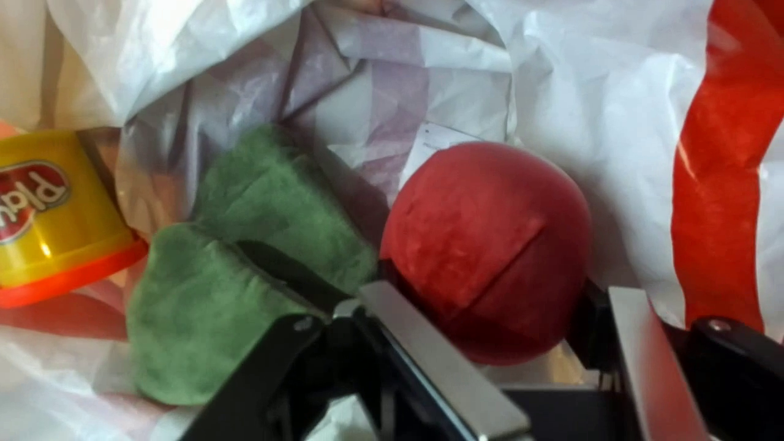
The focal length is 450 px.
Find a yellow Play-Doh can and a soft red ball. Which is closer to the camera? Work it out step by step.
Yellow Play-Doh can: pixel (69, 244), depth ≈ 16.0 cm
Soft red ball: pixel (486, 244), depth ≈ 12.4 cm
Comparison: 12.4 < 16.0
Answer: soft red ball
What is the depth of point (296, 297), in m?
0.155
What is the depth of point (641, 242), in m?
0.156
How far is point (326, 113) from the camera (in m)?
0.177
